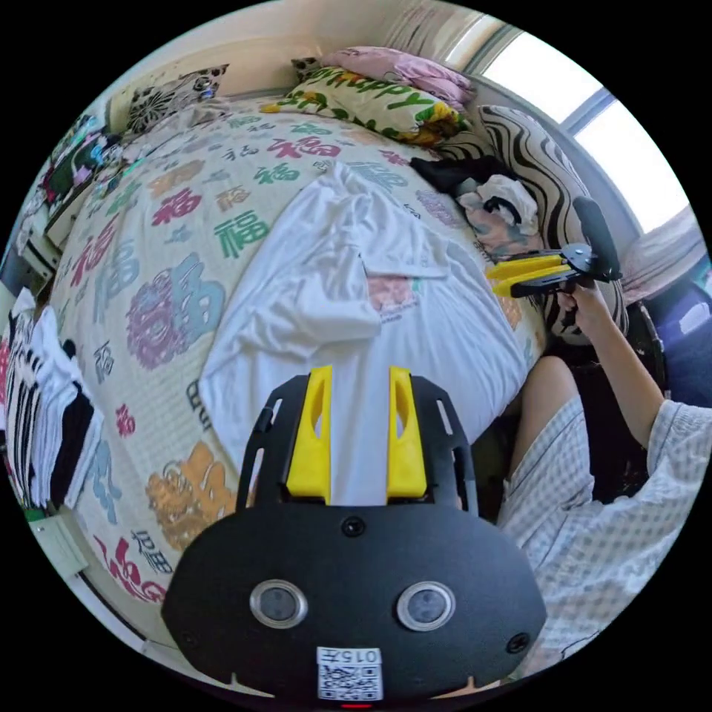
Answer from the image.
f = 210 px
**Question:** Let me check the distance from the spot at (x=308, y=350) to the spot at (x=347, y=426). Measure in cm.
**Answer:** About 10.7 cm.

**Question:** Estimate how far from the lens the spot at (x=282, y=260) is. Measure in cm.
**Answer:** Close to 27.1 cm.

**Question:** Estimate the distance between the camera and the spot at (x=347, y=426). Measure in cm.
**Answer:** Maybe 25.2 cm.

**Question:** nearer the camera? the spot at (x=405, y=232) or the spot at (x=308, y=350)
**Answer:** The spot at (x=308, y=350), I think.

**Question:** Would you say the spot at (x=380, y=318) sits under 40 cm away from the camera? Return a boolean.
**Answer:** True

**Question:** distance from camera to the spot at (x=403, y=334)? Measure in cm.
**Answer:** 29.5 cm, roughly.

